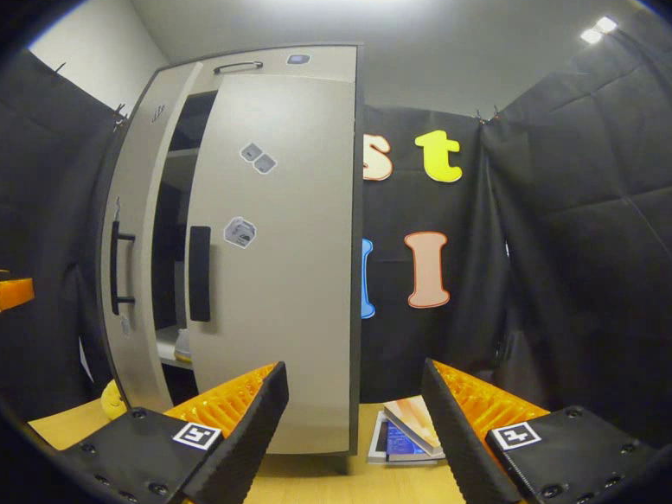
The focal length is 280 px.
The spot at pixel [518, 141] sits 760 millimetres from the camera.
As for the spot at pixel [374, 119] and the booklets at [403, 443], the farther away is the spot at pixel [374, 119].
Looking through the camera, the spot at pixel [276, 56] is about 447 millimetres away.
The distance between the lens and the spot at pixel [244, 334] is 385 millimetres.
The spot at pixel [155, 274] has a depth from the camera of 611 millimetres.
